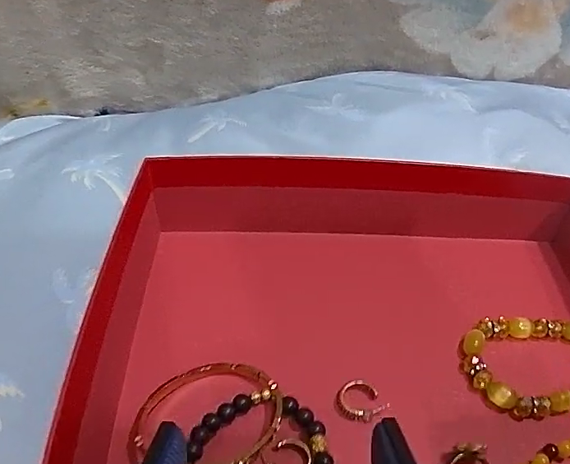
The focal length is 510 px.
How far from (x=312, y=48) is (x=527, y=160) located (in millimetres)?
188

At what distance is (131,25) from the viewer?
0.351 meters

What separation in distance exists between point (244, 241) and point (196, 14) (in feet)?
0.635

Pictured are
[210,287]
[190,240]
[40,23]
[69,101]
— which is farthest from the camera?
[69,101]

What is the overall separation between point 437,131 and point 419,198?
0.250 ft

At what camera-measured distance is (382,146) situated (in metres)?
0.304

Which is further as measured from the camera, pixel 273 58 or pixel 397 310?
pixel 273 58

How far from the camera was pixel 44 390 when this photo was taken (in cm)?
19.8

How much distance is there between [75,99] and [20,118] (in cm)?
5.0

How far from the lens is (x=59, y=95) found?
385 millimetres

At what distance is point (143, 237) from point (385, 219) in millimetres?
127

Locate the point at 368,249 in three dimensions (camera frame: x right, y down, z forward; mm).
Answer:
(45, 9, 268)

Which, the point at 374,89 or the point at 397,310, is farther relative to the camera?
the point at 374,89

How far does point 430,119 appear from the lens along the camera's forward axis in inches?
12.71

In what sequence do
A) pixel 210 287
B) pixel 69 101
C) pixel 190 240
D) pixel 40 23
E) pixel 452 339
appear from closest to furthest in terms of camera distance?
1. pixel 452 339
2. pixel 210 287
3. pixel 190 240
4. pixel 40 23
5. pixel 69 101

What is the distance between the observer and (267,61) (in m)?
0.393

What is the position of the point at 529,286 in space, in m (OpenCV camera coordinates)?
(0.133, 0.026, 0.251)

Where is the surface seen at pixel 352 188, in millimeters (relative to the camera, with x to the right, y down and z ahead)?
(35, -23, 259)

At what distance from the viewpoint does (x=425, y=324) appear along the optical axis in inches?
9.09

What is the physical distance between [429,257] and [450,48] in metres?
0.223

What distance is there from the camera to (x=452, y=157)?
0.298 metres

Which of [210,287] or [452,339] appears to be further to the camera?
[210,287]

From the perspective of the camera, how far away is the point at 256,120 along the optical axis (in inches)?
13.43
